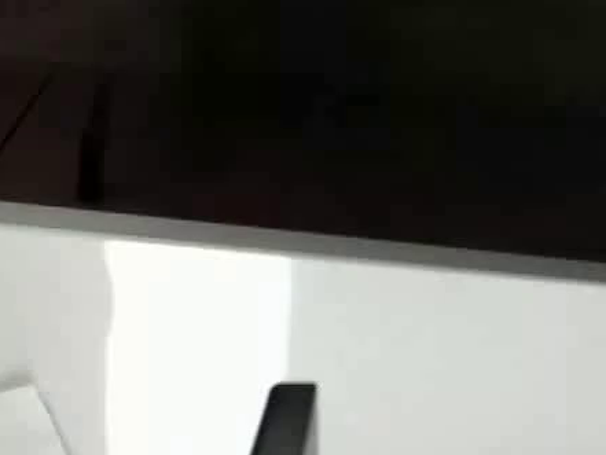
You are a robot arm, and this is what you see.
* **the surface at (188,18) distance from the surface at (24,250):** 813 mm
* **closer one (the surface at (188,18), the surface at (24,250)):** the surface at (24,250)
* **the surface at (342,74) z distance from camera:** 1207 mm
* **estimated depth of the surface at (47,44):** 1159 mm
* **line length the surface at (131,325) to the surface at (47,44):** 814 mm
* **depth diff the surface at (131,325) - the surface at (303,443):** 272 mm
